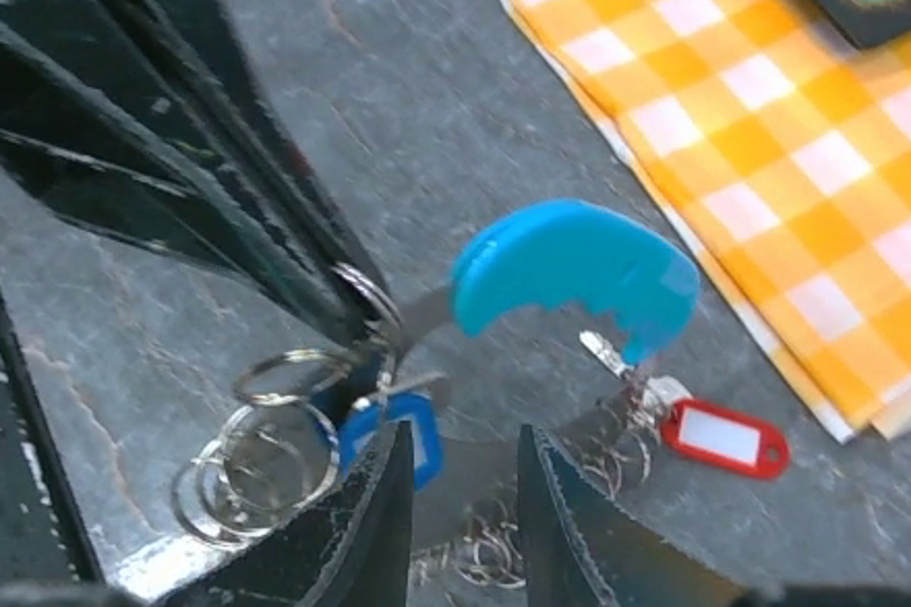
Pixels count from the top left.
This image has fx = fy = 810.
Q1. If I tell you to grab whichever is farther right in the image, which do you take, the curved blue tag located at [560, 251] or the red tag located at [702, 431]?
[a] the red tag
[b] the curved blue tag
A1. a

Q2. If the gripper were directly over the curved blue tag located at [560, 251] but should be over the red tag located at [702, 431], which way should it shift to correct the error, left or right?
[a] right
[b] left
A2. a

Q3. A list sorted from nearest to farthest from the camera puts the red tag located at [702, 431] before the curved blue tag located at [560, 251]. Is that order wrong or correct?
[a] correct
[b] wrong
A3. b

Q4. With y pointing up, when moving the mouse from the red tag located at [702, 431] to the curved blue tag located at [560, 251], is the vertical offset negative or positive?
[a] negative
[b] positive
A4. b

